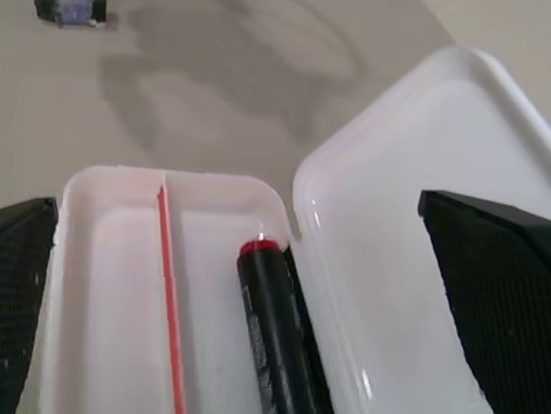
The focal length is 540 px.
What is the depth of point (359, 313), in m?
0.180
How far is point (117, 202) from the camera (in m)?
0.215
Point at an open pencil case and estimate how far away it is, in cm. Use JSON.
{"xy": [111, 387], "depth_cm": 16.7}
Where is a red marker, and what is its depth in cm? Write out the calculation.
Position in the image: (288, 368)
Endpoints: (257, 376), (320, 365)
Apparent span = sqrt((320 - 257)**2 + (376 - 365)**2) = 64 px
Actual span ~ 2.1 cm
Distance from the camera = focal length * actual span / apparent span = 540 * 2.1 / 64 = 17.7 cm
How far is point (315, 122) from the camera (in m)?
0.280
